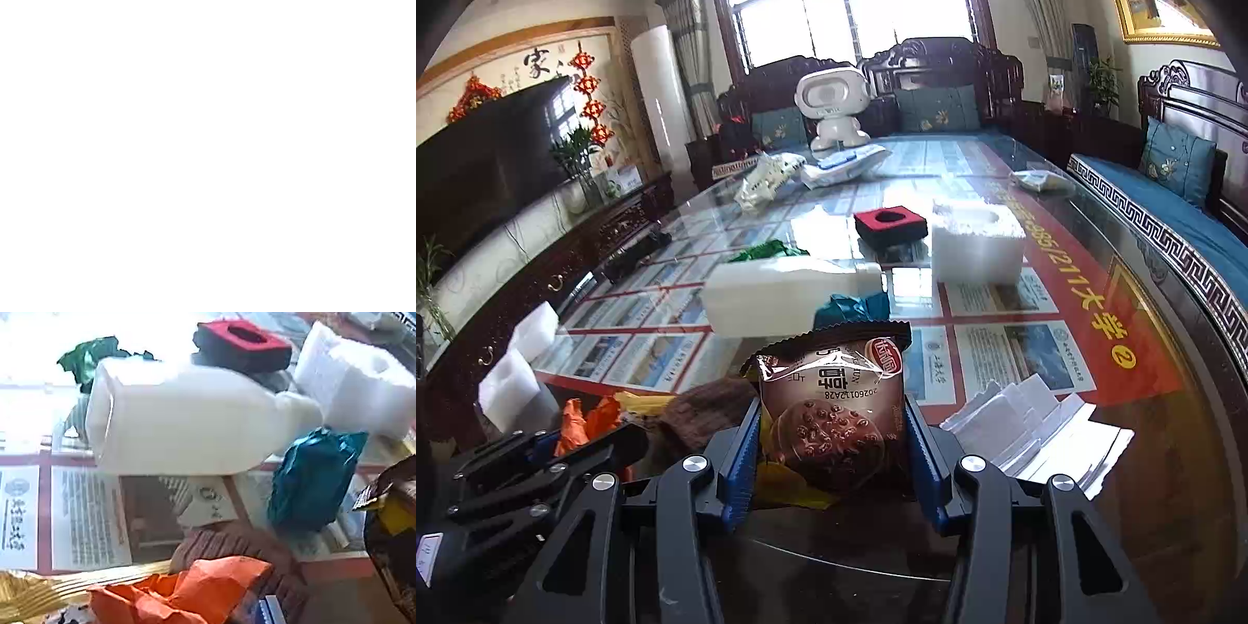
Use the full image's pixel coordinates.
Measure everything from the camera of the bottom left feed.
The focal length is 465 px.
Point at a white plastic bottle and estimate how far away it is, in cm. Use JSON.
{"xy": [192, 429], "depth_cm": 23.7}
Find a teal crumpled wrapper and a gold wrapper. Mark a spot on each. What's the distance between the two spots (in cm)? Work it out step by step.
Teal crumpled wrapper: pixel (313, 478), depth: about 22.9 cm
Gold wrapper: pixel (34, 613), depth: about 14.3 cm
Gap in the image plane: about 12.3 cm
Depth gap = 22.9 - 14.3 = 8.6 cm
Total distance = sqrt(gap in the image plane^2 + depth gap^2) = sqrt(12.3^2 + 8.6^2) = 15.0 cm
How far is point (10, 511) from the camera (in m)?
0.22
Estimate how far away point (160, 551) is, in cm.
22.0
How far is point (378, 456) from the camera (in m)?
0.34
